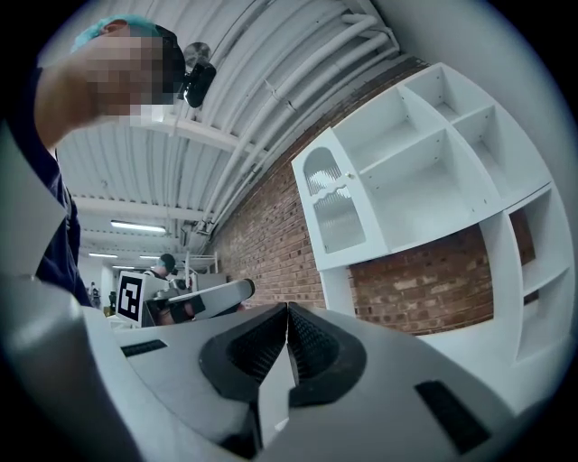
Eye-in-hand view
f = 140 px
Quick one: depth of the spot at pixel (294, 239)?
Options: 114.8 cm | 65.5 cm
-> 114.8 cm
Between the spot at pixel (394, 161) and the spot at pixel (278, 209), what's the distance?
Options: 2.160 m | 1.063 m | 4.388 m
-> 1.063 m
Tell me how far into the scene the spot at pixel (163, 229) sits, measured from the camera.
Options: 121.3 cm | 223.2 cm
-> 223.2 cm
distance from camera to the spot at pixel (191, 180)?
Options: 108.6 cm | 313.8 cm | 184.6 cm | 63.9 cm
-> 184.6 cm
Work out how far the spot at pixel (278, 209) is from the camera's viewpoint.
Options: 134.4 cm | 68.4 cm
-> 134.4 cm
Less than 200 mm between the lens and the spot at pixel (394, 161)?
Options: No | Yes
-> No
